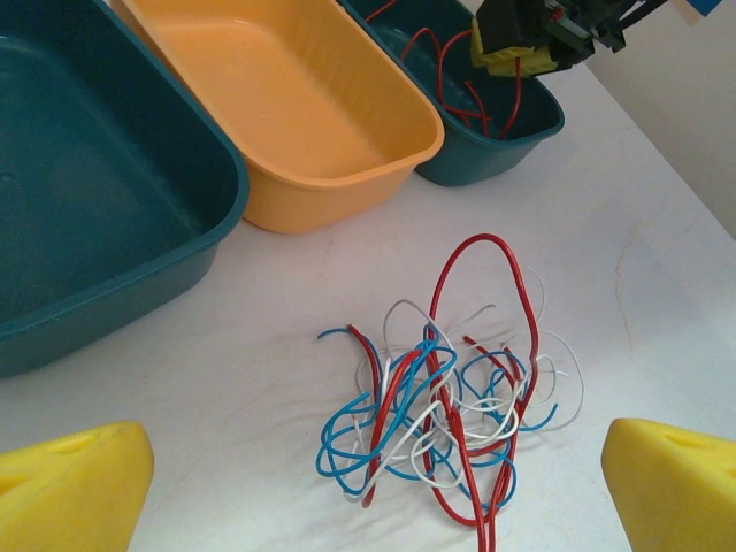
Operator: How far away does the point at column 420, row 268 sit from the point where this was shot? (in mm)
Robot: About 329 mm.
Operator: Estimate depth: the point at column 567, row 519. (in mm)
Robot: About 265 mm.
Operator: What's the camera depth reading for the point at column 154, row 24? (in mm)
Robot: About 346 mm.
Operator: How far is the point at column 64, row 492 from me, looking through this camera? (in mm)
Robot: About 70 mm.
Operator: Which one is closer to the lens, the point at column 193, row 90 or the point at column 529, row 306, in this image?
Robot: The point at column 193, row 90.
Operator: Work out how far the point at column 562, row 230 is from the camera's viewpoint. (in mm)
Robot: About 428 mm.
